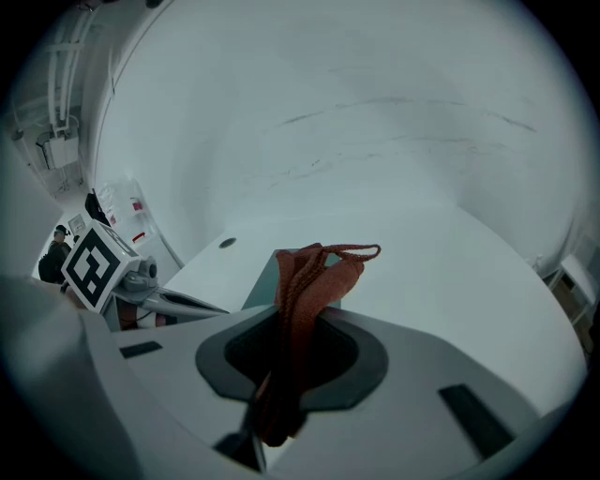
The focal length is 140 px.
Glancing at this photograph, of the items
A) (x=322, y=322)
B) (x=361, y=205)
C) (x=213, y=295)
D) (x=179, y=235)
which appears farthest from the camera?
(x=179, y=235)

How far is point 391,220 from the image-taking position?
334mm

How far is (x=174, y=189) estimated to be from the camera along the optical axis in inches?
22.03

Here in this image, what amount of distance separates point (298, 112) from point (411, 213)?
0.418m

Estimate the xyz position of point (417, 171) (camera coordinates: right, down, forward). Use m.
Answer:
(0.327, -0.180, 0.304)

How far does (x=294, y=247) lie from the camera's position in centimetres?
34.5

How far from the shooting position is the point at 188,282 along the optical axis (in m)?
0.323

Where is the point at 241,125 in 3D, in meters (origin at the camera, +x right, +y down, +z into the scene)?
(-0.182, -0.347, 0.358)

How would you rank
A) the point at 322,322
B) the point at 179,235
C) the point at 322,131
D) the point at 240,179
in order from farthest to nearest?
1. the point at 179,235
2. the point at 240,179
3. the point at 322,131
4. the point at 322,322

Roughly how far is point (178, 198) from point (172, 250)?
21.52 inches

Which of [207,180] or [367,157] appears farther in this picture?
[207,180]

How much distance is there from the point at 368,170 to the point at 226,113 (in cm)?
47.8

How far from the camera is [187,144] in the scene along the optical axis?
0.424 m

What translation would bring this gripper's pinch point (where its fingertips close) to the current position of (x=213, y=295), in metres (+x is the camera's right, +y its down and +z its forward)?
(-0.177, 0.075, 0.156)

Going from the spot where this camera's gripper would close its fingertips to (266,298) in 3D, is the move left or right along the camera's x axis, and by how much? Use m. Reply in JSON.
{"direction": "left", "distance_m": 0.046}

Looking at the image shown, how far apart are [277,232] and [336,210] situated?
197 millimetres

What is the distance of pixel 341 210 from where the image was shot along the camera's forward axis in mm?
424

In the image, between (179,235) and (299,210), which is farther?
(179,235)

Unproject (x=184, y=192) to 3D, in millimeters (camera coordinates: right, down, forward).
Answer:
(-551, -208, 553)

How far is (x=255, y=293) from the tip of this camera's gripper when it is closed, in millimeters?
146

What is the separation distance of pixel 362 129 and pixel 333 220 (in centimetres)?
26.4

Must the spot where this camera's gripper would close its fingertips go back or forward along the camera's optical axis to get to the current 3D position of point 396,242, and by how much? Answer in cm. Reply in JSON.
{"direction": "forward", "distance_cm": 15.7}

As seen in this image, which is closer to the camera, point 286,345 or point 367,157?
point 286,345

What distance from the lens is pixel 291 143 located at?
362 millimetres

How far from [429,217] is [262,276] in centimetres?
43.7

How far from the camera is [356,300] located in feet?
0.603

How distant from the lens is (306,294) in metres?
0.089
